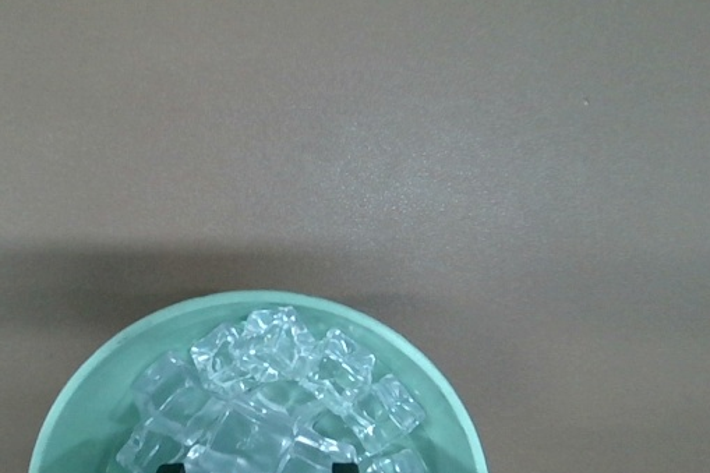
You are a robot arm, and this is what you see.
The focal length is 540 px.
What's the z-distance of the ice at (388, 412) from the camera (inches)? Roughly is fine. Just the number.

7

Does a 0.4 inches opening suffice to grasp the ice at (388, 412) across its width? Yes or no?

No

